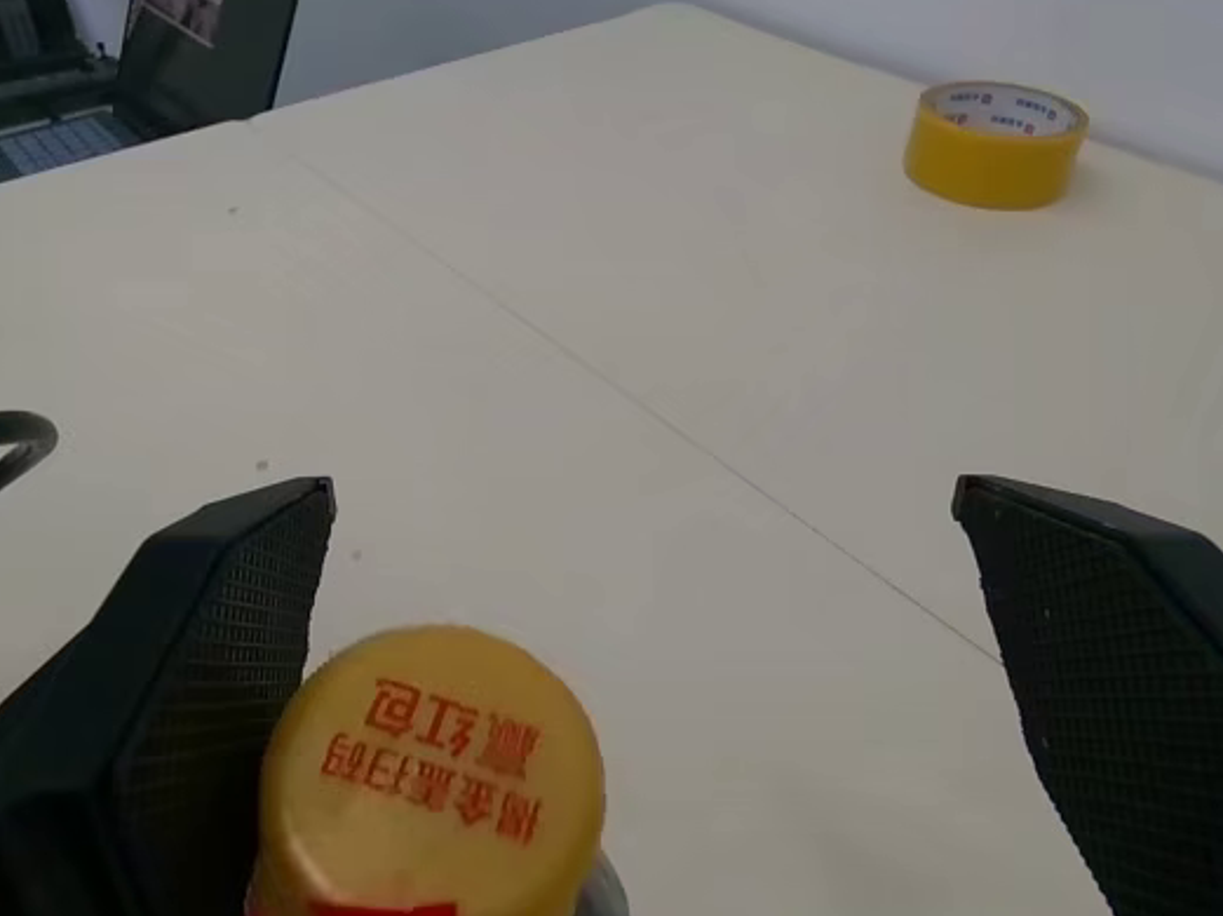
If the photo were rotated 180 degrees, which side of the yellow cap at pixel (435,771) would the yellow tape roll be on, right or left? Format: JSON
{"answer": "left"}
Sweeping the gripper from the image's left edge toward its right edge, which object does it meet first, the yellow tape roll or the yellow cap at pixel (435,771)? Format: JSON
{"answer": "the yellow cap"}
Consider two claims. First: the yellow cap at pixel (435,771) is farther from the lens than the yellow tape roll. Second: the yellow tape roll is farther from the lens than the yellow cap at pixel (435,771). Which one is wrong, the first claim or the second claim? Format: JSON
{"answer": "the first claim"}
Pulled directly away from the camera, would the yellow tape roll lead the way ahead of the yellow cap at pixel (435,771)? Format: JSON
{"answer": "yes"}
